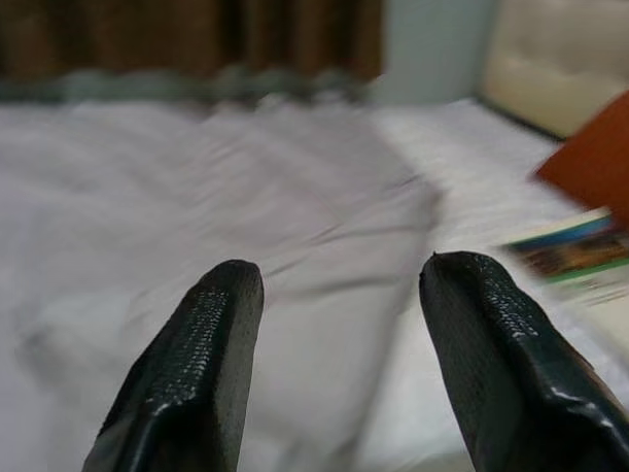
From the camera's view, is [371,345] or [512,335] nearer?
[512,335]

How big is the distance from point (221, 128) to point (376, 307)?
2.167 ft

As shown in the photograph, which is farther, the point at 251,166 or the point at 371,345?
the point at 251,166

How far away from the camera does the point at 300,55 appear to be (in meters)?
0.989

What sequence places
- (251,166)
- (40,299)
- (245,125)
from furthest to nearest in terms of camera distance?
(245,125), (251,166), (40,299)

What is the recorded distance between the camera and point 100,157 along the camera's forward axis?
2.699 feet

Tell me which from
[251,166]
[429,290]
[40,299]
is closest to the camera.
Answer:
[429,290]

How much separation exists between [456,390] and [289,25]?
1.041 m

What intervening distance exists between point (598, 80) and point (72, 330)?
1044 millimetres

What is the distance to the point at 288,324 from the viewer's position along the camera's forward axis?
0.423 m

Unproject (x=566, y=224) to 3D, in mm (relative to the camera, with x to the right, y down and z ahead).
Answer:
(423, -20, 686)

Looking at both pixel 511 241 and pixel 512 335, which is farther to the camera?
pixel 511 241

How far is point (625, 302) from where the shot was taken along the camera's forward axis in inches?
20.97

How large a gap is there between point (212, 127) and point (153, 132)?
0.426 feet

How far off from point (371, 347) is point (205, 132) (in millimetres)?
689

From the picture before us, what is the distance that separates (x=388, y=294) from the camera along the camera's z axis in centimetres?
47.0

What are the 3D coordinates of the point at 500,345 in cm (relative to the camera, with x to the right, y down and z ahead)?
(2.9, 1.7, 6.4)

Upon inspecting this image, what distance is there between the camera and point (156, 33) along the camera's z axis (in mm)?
939

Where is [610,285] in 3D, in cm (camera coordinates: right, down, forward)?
(40.6, 6.8, 55.7)

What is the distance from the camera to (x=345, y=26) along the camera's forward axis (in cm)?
100.6

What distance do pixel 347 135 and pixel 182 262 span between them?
1.729 feet

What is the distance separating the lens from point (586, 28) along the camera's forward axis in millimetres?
876

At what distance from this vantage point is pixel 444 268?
0.087 meters
